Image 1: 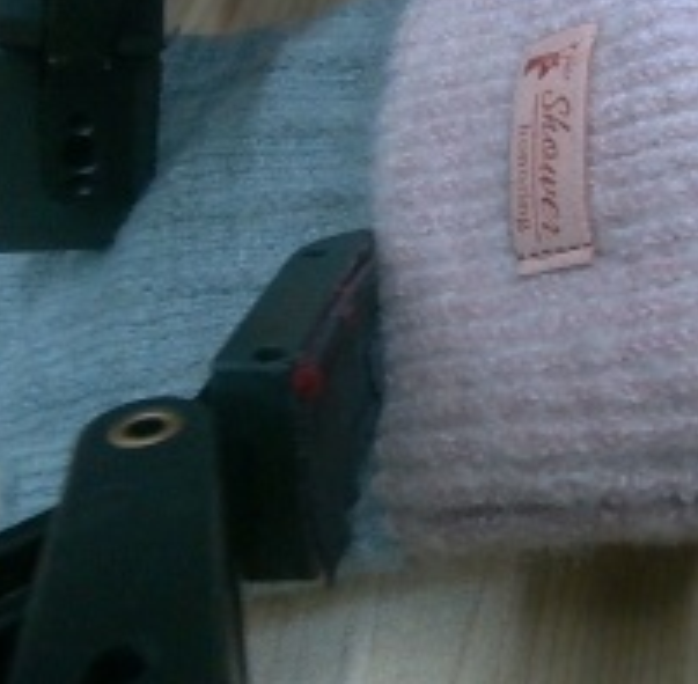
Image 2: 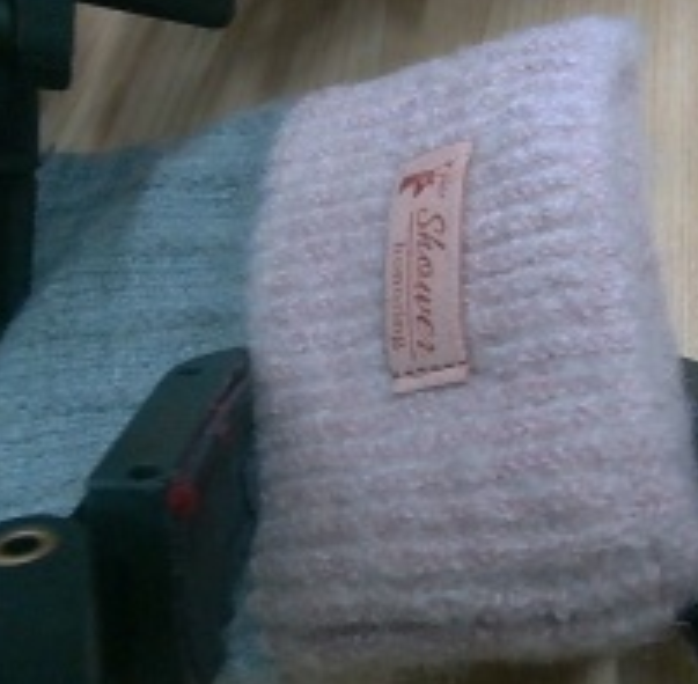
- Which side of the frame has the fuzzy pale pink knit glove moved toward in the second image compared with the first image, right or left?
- left
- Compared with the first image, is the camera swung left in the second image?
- no
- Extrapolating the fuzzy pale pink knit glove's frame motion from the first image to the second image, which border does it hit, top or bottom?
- bottom
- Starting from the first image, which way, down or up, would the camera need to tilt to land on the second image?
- up
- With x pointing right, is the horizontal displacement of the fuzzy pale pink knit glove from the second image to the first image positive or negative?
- positive
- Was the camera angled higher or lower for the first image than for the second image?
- lower
